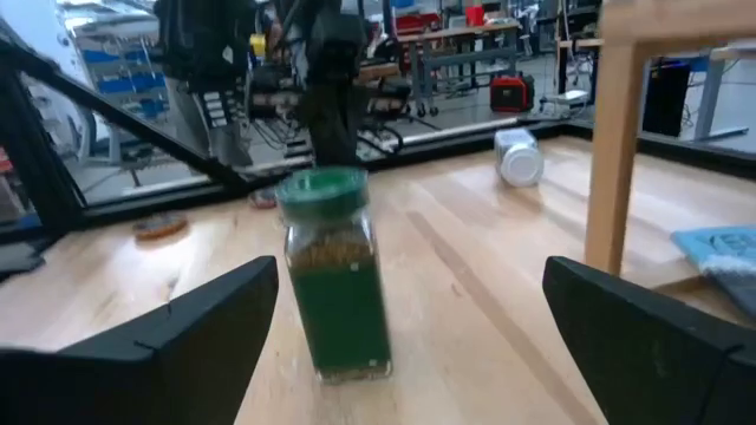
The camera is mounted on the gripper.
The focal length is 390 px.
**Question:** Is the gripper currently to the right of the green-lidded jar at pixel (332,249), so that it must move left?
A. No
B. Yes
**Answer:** B. Yes

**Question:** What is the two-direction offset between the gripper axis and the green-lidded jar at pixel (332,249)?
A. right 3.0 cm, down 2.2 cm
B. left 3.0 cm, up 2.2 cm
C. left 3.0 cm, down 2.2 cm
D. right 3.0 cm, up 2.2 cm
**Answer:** C. left 3.0 cm, down 2.2 cm

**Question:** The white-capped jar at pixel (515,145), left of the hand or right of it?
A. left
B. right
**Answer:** B. right

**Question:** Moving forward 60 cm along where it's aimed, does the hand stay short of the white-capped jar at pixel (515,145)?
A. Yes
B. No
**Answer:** B. No

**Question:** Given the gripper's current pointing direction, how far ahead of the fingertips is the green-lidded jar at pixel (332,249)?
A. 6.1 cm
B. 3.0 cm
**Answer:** A. 6.1 cm

